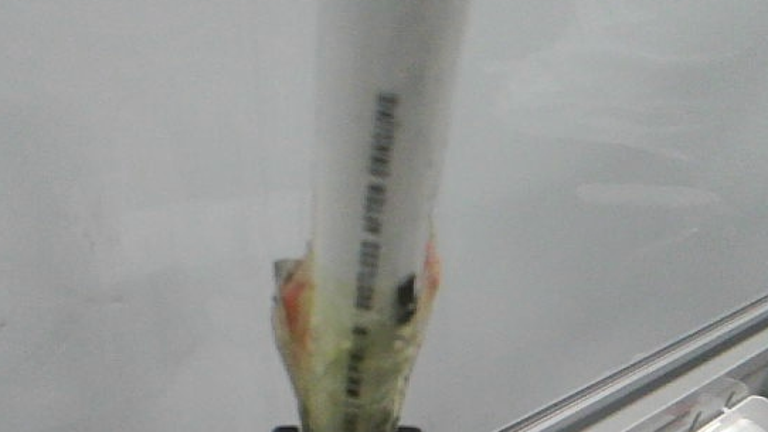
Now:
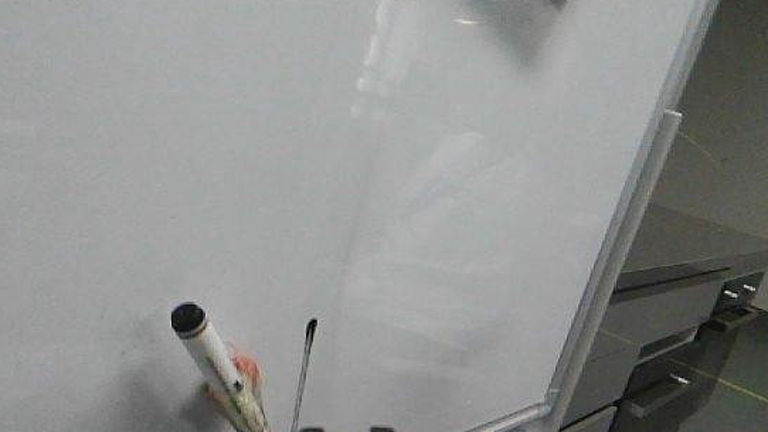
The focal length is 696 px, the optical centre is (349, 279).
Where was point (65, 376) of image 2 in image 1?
out of view
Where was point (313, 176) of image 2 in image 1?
out of view
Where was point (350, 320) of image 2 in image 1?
[459, 205]
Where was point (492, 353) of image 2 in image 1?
[753, 205]
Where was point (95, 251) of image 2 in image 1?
out of view
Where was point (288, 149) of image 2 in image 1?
out of view
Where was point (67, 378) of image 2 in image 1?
out of view
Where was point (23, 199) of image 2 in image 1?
out of view
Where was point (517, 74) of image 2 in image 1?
out of view
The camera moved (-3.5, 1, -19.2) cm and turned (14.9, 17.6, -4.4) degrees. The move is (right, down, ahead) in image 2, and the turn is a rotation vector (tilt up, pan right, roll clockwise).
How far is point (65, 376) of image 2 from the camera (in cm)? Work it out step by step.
Same point in image 1: out of view, so can't triangulate
Depth by eye ≈ 28.2 cm
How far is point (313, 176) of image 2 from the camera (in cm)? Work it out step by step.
Same point in image 1: out of view, so can't triangulate
Depth by eye ≈ 33.7 cm
